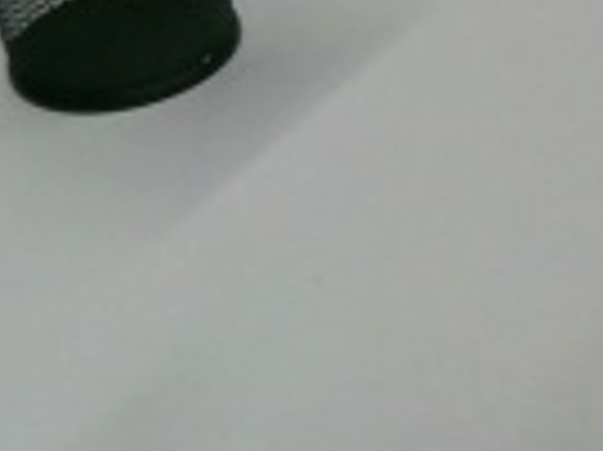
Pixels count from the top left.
Input: What's the z-distance of the surface at (163, 69) from the camera? Give it in cm.
Output: 30.9 centimeters
Input: What's the z-distance of the surface at (346, 270) from the camera? Give it in cm.
Output: 24.0 centimeters
Input: Estimate, in the real 3D scene, the distance from the surface at (346, 270) to the surface at (573, 154). Give it in cm.
Output: 7.4 centimeters
Input: how far is it the surface at (395, 234) to the surface at (292, 100)
Give it in cm.
Output: 7.4 centimeters
